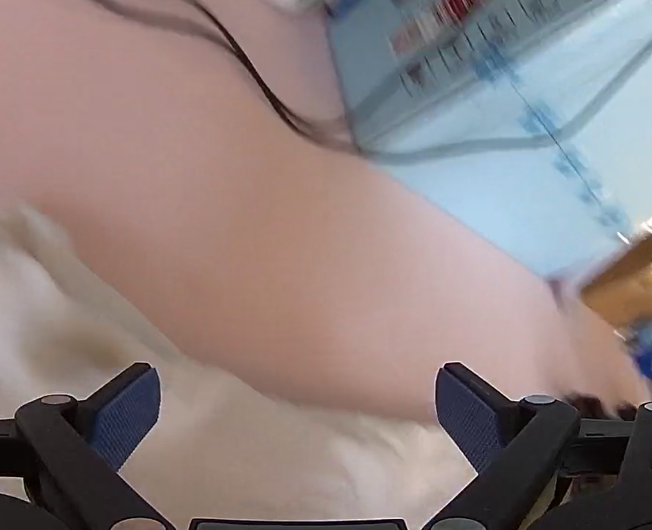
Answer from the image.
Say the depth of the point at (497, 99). It's about 0.409 metres away.
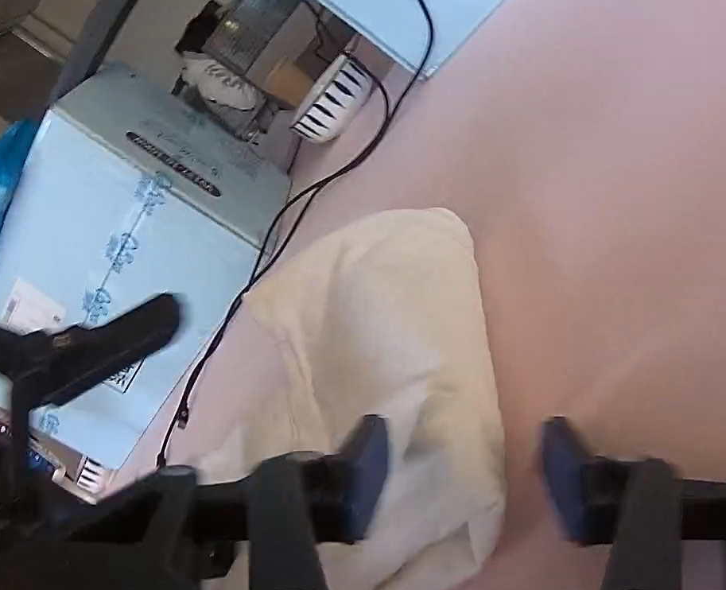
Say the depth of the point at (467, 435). It's about 0.162 metres away.
